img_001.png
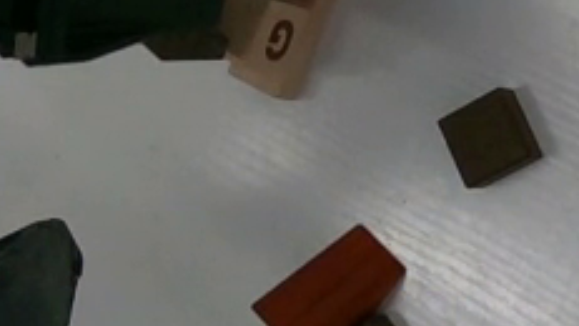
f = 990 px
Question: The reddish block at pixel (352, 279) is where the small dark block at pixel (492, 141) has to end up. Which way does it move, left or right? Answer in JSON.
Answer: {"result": "left"}

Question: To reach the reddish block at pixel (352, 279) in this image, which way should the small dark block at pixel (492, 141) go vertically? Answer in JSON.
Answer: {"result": "down"}

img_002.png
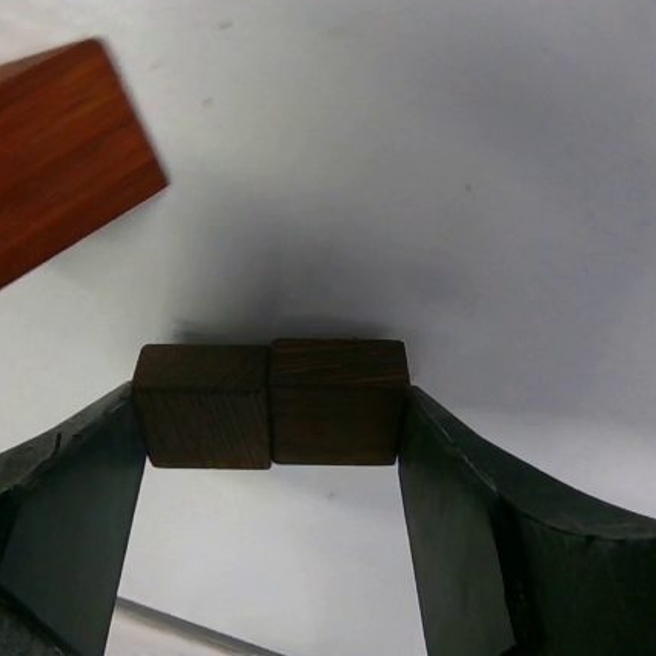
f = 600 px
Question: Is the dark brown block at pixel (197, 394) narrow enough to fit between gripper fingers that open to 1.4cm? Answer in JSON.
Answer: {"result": false}

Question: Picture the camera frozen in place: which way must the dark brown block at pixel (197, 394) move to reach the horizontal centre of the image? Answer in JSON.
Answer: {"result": "right"}

